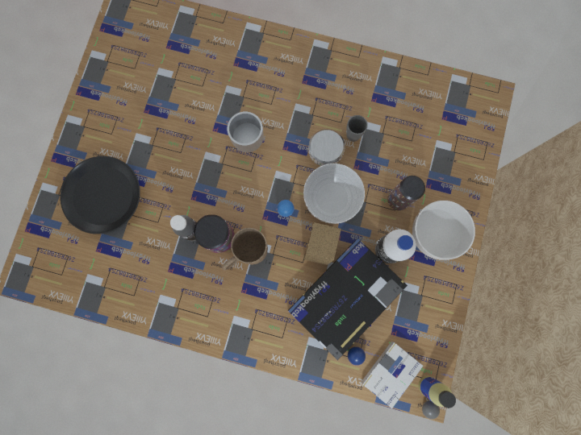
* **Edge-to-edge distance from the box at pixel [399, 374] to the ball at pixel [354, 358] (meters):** 0.026 m
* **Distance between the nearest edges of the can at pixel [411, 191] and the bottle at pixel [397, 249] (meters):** 0.061 m
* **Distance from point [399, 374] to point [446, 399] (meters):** 0.129 m
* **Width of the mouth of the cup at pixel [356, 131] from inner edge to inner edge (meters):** 0.042 m
